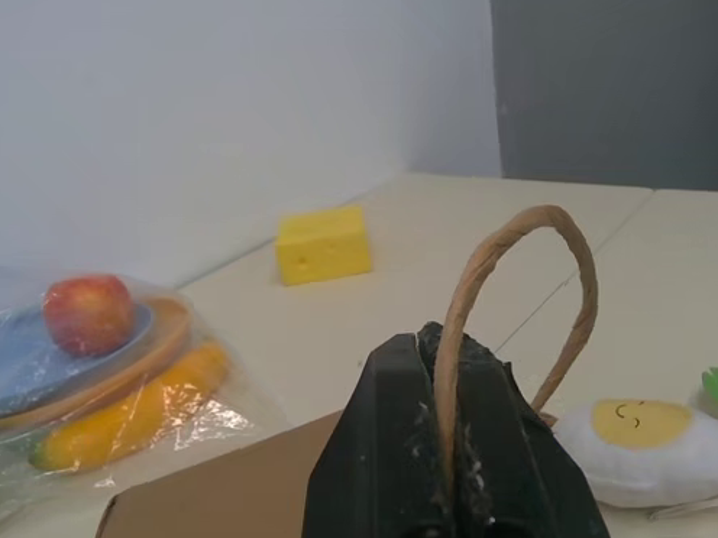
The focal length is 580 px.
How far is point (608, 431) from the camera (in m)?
0.292
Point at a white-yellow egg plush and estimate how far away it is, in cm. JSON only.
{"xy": [644, 453], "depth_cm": 27.6}
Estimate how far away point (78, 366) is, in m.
0.419
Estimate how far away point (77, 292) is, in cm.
46.9
